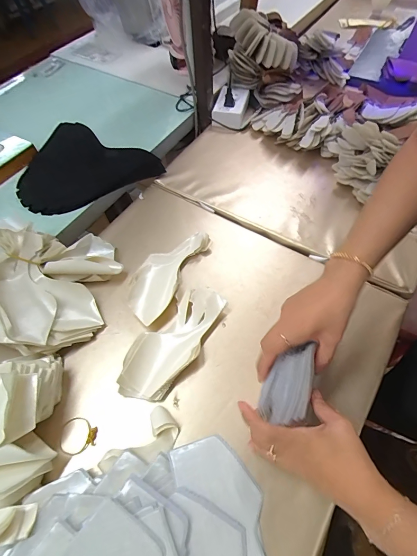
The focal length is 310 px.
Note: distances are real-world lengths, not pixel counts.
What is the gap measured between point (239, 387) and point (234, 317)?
10.7cm

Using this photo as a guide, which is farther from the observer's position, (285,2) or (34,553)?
(285,2)

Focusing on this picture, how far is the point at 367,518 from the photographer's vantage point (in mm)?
280

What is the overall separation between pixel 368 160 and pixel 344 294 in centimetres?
34.7

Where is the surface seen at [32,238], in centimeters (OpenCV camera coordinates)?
(-27.6, -6.2, 49.1)

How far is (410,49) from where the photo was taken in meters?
0.80

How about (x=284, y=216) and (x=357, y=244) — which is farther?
(x=284, y=216)

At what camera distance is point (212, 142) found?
0.71m

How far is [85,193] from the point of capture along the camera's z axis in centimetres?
59.0

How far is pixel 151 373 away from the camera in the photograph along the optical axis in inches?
16.96

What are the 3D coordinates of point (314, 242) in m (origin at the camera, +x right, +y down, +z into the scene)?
(0.192, -0.065, 0.566)

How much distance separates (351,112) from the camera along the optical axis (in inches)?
26.89

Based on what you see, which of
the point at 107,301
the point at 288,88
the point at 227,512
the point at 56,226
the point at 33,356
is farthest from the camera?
the point at 288,88

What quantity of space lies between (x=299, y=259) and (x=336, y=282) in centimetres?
19.7

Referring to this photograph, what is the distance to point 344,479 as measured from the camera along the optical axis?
0.30 meters

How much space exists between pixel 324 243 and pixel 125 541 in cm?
50.2

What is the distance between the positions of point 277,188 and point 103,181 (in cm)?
34.6

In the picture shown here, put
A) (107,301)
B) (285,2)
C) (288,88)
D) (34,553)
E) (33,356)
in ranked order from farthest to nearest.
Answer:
1. (285,2)
2. (288,88)
3. (107,301)
4. (33,356)
5. (34,553)

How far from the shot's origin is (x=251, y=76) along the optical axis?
0.77m

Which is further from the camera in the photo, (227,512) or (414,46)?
(414,46)

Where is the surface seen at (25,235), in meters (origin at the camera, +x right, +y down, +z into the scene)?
(-0.284, -0.065, 0.486)

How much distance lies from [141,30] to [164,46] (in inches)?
3.19

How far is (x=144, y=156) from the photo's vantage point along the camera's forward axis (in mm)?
649
